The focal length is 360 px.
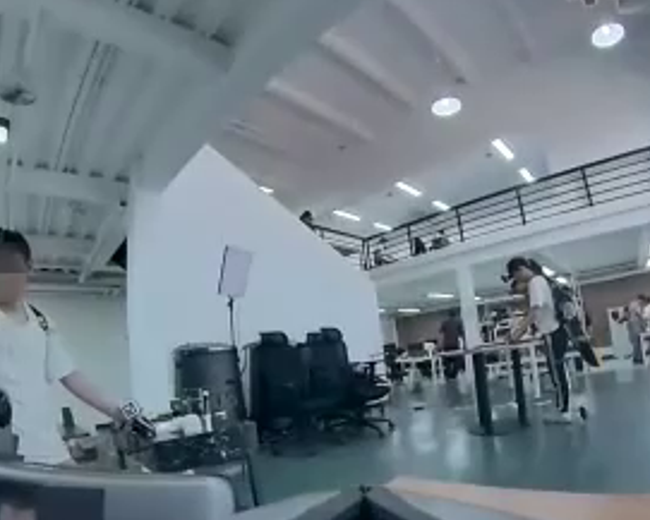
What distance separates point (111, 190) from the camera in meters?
3.217

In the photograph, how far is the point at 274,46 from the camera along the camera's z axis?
1.767 metres

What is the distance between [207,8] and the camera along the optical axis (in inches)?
68.67

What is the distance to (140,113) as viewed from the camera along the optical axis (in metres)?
2.460

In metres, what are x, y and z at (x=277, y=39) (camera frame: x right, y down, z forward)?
(-0.255, -1.110, 1.727)

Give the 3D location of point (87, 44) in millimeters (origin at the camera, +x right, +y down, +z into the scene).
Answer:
(-1358, -1256, 1793)

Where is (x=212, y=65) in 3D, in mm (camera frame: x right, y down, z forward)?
(-634, -1085, 1924)

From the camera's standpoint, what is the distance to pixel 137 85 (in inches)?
86.44

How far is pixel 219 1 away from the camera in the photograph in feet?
5.606

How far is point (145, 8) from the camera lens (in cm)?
167.0

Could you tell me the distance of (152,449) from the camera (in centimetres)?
135.6

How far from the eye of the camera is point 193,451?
4.674 ft
